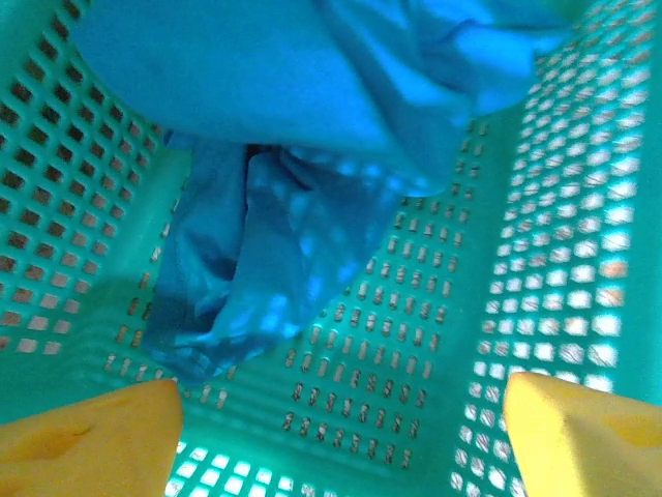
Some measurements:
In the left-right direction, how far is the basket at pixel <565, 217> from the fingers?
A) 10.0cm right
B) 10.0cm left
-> A
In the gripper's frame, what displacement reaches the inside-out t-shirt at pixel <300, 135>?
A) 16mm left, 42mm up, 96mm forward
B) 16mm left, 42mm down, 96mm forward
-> A
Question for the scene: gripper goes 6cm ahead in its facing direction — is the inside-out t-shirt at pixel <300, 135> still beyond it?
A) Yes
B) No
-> A
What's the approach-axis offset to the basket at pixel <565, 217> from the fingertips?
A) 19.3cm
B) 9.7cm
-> B
